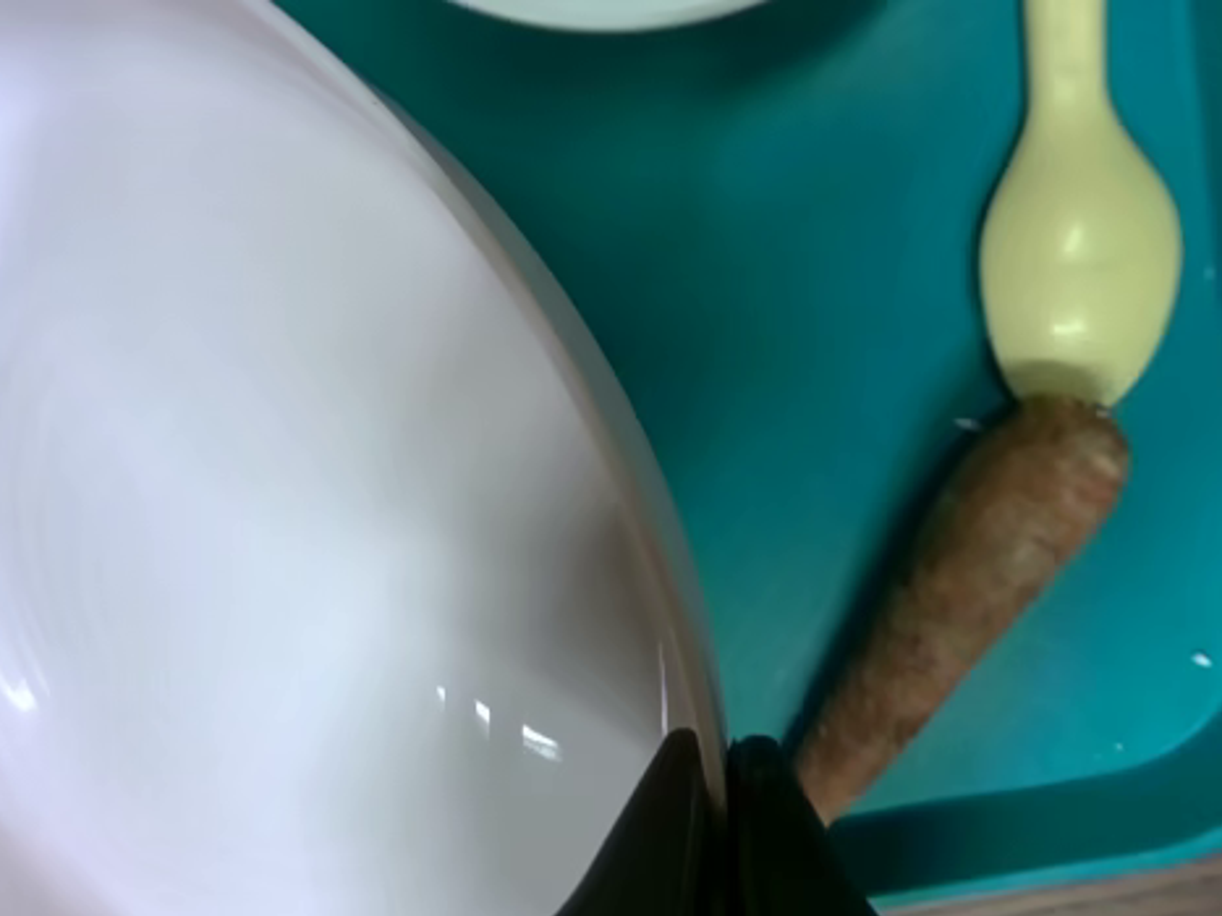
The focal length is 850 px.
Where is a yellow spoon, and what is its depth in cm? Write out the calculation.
Location: (1082, 236)
Edge pixels: (990, 204), (1176, 204)
Size in pixels = 1176 - 990 = 186 px
True size ≈ 3.1 cm
Distance from the camera = focal length * true size / size in pixels = 850 * 3.1 / 186 = 14.2 cm
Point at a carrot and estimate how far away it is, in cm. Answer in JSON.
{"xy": [969, 616], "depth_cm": 15.5}
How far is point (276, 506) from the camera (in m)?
0.123
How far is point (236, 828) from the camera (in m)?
0.137
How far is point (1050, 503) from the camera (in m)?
0.143
